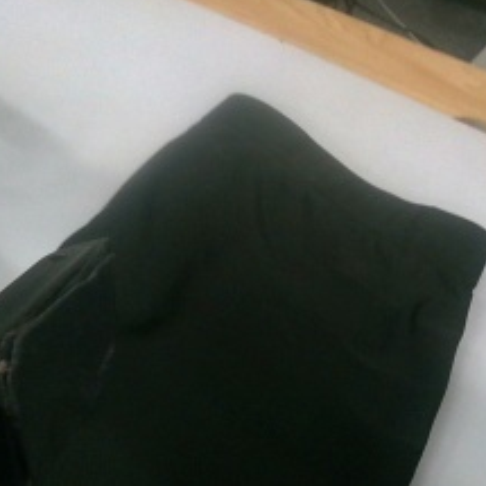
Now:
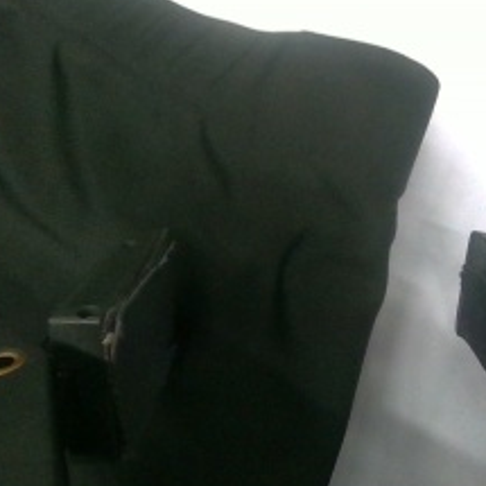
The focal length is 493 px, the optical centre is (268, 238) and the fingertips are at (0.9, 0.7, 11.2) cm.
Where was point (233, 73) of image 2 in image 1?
[395, 218]
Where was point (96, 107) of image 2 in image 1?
[325, 223]
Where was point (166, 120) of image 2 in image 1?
[359, 234]
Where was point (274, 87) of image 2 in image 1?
[416, 227]
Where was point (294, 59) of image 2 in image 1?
[427, 217]
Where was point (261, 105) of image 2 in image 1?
[409, 235]
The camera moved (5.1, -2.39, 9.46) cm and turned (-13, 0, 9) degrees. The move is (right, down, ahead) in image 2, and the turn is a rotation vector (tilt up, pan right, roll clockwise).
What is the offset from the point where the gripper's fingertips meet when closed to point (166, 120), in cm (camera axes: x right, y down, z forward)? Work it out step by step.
In image 1: (359, 234)
Lens distortion: small
Without the rotation = (359, 234) rotated by (13, 0, -9) degrees = (351, 106)
Shift in x = 351 - 166 = 185 px
Pixels from centre = 351 - 268 = 83 px
Depth = (focal length * move right - pixels from centre * move ahead) / shift = (493 * 5.1 - 83 * 9.46) / 185 = (2514.3 - 785.18) / 185 = 1729.12 / 185 = 9.3 cm
Right of the camera = (x - centre x) * depth / focal length = (166 - 268) * 9.3 / 493 = -1.9 cm
Down from the camera = (y - centre y) * depth / focal length = (120 - 238) * 9.3 / 493 = -2.2 cm
From the fingertips = (right, down, depth) - fingertips = (-1.9, -2.2, 9.3) - (0.9, 0.7, 11.2) = (-2.8, -2.9, -1.9) cm
Between the fingers? no
